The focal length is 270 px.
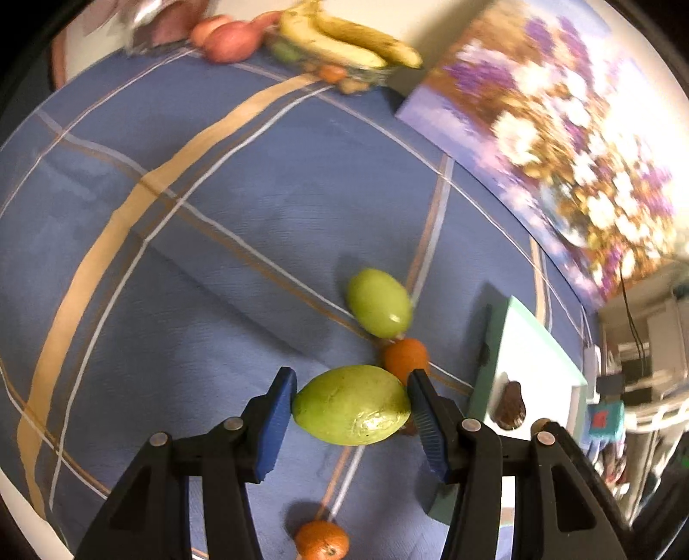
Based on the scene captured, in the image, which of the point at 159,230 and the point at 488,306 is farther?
the point at 488,306

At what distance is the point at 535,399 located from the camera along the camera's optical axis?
26.0 centimetres

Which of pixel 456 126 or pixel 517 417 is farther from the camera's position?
pixel 456 126

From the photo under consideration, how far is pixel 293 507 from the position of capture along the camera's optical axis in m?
0.14

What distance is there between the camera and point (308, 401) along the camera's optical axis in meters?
0.11

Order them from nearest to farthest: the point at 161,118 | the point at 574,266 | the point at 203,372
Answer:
the point at 203,372
the point at 161,118
the point at 574,266

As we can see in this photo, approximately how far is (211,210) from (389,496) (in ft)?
0.84

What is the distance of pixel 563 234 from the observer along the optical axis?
33.4 centimetres

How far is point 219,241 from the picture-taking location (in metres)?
0.17

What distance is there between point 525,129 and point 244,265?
387mm

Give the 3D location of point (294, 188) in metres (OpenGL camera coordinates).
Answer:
(-0.044, 0.094, -0.200)

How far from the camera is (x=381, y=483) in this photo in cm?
16.5

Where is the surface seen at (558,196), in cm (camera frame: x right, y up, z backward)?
(32.9, 16.7, -29.3)

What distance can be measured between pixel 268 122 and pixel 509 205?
360 mm

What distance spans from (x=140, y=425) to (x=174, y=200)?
158mm

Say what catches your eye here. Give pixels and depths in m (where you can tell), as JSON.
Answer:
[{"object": "small orange", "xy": [320, 538]}, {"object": "red fruit", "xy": [228, 39]}, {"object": "large green fruit", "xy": [351, 404], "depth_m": 0.102}]

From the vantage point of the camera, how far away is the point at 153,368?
0.13m

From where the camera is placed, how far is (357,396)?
104 millimetres
